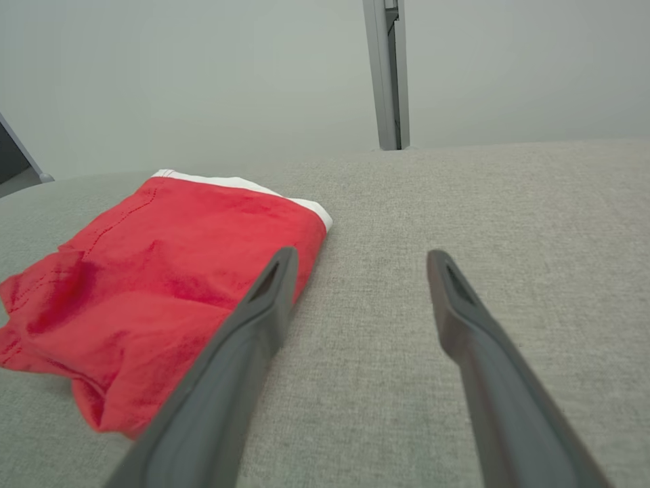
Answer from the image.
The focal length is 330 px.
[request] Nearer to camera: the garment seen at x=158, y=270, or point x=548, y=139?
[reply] the garment seen at x=158, y=270
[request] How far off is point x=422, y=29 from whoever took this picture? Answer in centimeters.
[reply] roughly 53.6cm
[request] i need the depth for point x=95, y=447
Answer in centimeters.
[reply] roughly 16.5cm
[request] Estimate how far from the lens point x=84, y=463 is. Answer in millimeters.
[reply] roughly 161mm
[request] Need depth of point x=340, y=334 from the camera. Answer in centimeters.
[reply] roughly 18.1cm
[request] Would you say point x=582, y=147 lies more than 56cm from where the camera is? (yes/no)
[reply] no
